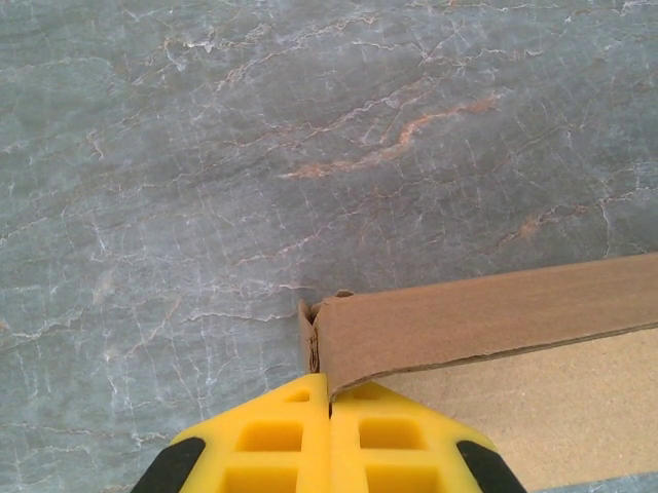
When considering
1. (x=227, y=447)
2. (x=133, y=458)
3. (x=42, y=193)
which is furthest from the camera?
(x=42, y=193)

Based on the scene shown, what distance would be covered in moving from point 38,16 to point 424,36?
0.953 feet

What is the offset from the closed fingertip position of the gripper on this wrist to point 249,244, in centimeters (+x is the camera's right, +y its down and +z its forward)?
(-5.3, -3.6, 19.0)

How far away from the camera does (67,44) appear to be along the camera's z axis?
0.972 ft

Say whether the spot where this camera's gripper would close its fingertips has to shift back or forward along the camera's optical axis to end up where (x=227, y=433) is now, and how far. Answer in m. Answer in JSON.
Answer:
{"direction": "back", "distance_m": 0.028}

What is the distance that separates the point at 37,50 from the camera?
0.966 ft

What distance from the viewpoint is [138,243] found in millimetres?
279

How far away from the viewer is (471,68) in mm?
312

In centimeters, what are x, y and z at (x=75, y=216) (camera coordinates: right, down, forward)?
(-17.3, -2.2, 28.0)

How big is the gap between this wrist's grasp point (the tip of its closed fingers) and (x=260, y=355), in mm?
189

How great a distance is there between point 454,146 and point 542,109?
7.8cm

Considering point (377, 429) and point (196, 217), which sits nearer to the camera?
point (377, 429)

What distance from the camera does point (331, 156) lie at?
0.970ft

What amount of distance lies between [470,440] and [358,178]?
244 millimetres

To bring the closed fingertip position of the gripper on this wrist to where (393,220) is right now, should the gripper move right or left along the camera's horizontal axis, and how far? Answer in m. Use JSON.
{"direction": "right", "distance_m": 0.049}

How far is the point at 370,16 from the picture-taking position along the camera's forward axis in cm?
31.3

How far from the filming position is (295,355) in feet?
0.898

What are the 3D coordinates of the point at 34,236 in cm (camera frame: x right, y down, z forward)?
(-20.0, -0.7, 27.6)

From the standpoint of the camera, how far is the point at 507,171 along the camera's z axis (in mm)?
302

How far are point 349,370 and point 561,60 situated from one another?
1.129 ft

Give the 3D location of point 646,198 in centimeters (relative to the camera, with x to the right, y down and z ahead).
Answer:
(24.5, -3.7, 30.5)

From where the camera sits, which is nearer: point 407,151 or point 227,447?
point 227,447

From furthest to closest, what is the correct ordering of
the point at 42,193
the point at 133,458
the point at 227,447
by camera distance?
the point at 42,193 → the point at 133,458 → the point at 227,447

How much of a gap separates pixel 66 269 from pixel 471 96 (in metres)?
0.320

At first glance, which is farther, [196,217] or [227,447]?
[196,217]

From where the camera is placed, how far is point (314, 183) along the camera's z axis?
29.2 centimetres

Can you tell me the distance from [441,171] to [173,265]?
0.204 meters
